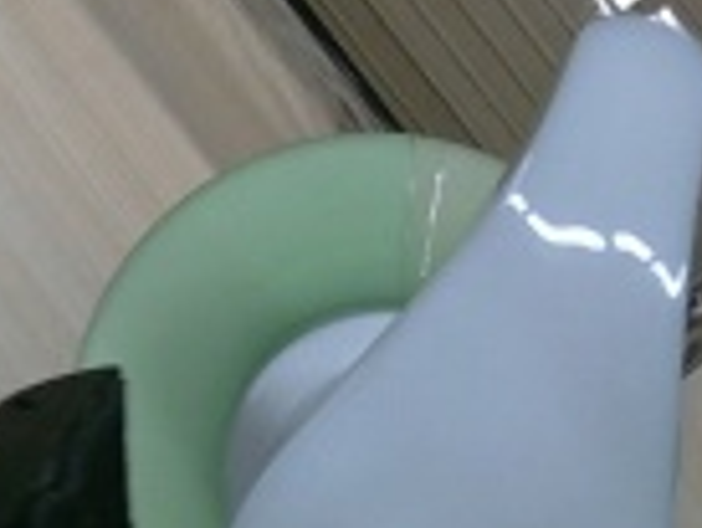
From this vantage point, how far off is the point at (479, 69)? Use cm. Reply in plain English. The camera depth at the point at (479, 69) is 32.7 cm.
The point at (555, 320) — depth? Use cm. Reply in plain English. Measured from the camera, the point at (555, 320) is 12.5 cm away.
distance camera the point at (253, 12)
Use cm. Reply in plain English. From the look of it, the point at (253, 12) is 32.6 cm from the camera.
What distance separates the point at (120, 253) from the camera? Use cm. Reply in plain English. From where the picture was taken, the point at (120, 253) is about 32.3 cm away.
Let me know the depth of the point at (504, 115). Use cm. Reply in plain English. The camera sees the point at (504, 115) at a depth of 32.6 cm.
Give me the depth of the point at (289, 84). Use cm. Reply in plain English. Relative to the camera, the point at (289, 84) sits at a depth of 32.6 cm.
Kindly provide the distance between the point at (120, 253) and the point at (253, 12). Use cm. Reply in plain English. The distance from the point at (120, 253) to the point at (253, 12) is 7.8 cm.
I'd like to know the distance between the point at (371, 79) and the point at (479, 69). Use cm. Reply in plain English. Straight-line distance, the point at (371, 79) to the point at (479, 69): 3.1 cm.
